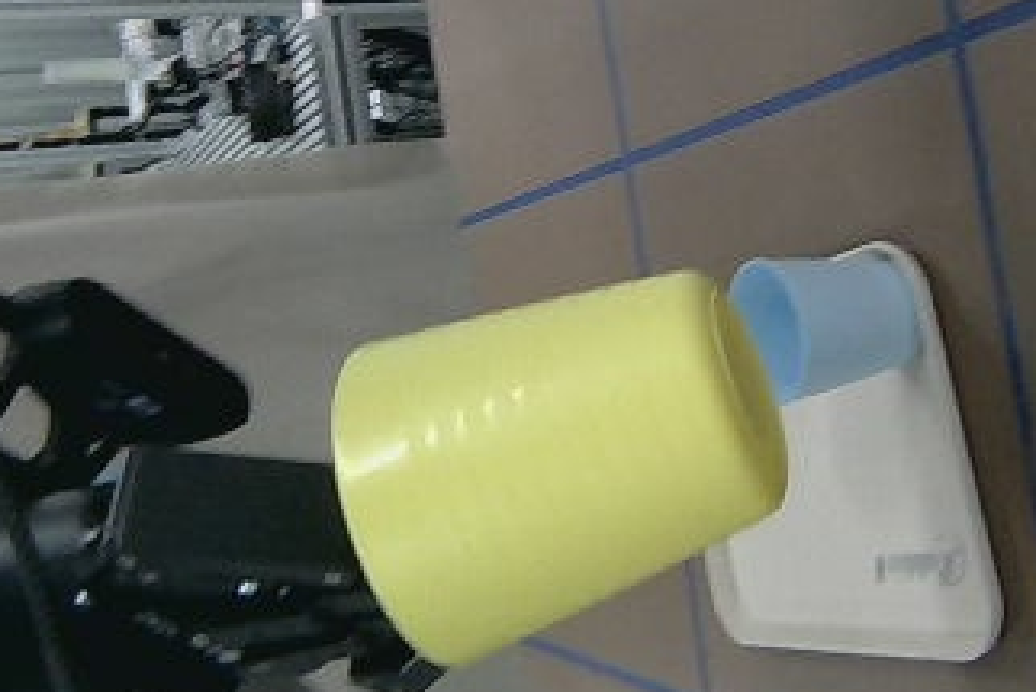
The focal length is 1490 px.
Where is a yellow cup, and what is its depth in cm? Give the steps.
Pixel: (538, 455)
Opposite edges: (348, 527), (766, 388)
Size in pixels = √((766 - 348)² + (527 - 388)²) = 441 px
Real size ≈ 11.1 cm
Depth = focal length × real size / size in pixels = 1490 × 11.1 / 441 = 37.5 cm
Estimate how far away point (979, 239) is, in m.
0.741
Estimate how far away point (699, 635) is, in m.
1.065
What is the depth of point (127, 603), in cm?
38.6
